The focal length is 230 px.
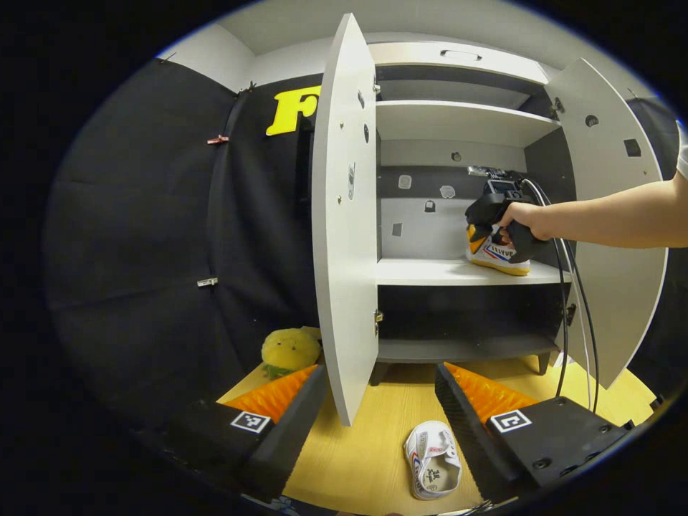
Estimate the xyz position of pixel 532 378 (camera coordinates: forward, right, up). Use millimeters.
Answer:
(351, 461, -358)

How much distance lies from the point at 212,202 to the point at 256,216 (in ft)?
0.751

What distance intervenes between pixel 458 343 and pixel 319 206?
46.3 centimetres

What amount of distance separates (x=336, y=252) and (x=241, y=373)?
44.19 inches

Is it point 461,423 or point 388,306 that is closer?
point 461,423

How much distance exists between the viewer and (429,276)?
16.30 inches

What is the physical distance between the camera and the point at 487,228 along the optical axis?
15.89 inches

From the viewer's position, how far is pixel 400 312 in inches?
26.16

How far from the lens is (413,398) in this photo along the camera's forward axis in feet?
1.350

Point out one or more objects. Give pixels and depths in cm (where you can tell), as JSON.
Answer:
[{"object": "cables", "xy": [565, 325]}, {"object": "wooden floor", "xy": [360, 459]}, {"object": "yellow plush toy", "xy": [290, 350], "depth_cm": 55.4}]

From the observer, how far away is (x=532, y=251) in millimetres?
285

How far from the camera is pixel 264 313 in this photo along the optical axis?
945 mm

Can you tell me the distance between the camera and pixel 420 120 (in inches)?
18.72

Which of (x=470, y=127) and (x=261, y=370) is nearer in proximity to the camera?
(x=470, y=127)

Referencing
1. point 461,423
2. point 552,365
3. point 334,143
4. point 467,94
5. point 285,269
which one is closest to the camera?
point 461,423

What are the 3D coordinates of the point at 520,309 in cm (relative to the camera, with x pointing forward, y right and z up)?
(54.4, 54.5, -18.7)

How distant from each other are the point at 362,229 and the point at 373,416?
0.429m

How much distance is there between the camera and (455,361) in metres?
0.392
